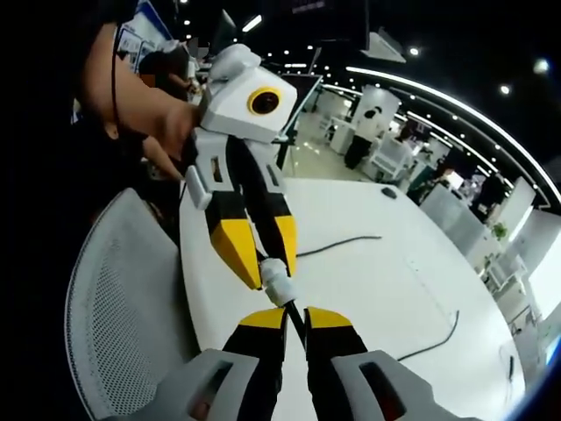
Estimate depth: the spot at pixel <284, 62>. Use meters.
3.835 m
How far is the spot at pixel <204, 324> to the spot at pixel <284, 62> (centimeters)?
574.9 cm
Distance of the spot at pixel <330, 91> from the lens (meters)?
4.648 m
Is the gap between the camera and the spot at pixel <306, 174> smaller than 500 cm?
yes
